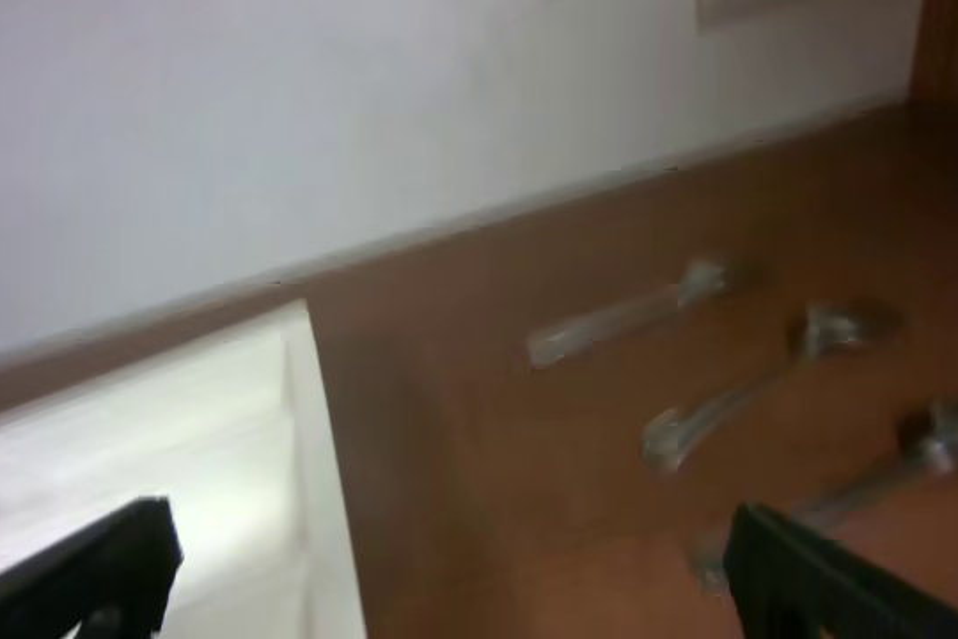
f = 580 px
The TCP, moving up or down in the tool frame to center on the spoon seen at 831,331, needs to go 8cm down.
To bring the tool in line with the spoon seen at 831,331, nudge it right.
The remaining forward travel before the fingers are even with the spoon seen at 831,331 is 24cm.
